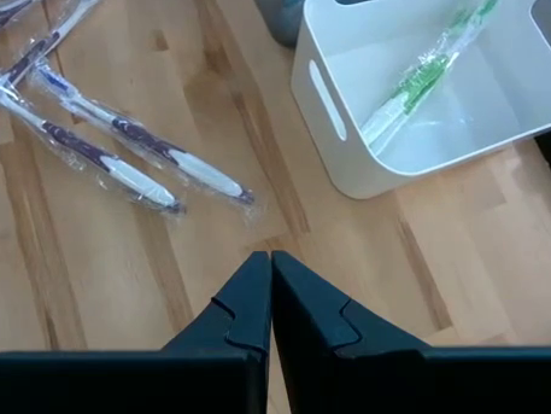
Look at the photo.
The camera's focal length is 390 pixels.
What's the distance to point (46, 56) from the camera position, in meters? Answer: 0.291 meters.
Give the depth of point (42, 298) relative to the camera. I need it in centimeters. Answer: 25.2 centimeters or so.
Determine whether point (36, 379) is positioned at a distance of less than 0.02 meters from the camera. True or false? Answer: false
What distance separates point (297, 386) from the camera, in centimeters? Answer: 8.1 centimeters, roughly.
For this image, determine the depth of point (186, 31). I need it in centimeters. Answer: Estimated at 32.0 centimeters.
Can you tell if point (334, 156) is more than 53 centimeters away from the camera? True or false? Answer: false
